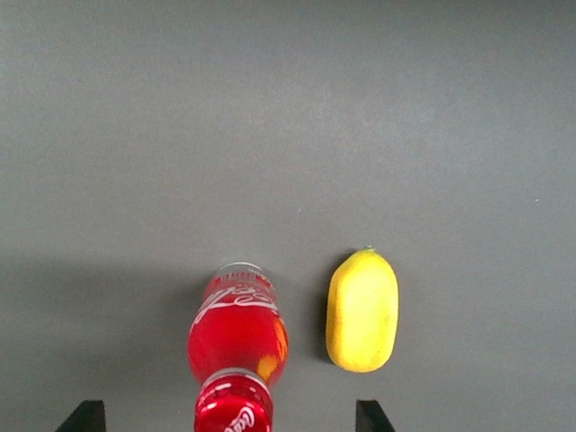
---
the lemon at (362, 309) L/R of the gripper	right
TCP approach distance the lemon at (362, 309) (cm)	12.3
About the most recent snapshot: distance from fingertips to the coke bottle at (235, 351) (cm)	2.9
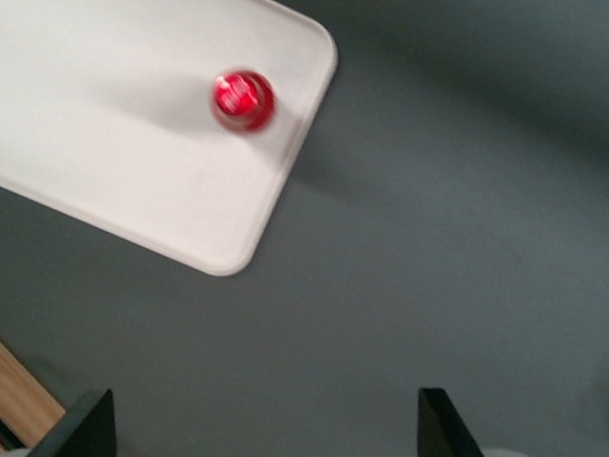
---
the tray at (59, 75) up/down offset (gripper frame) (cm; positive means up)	14.9
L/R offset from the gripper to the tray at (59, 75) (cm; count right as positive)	-21.7
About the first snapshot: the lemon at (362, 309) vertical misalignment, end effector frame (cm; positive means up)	0.7
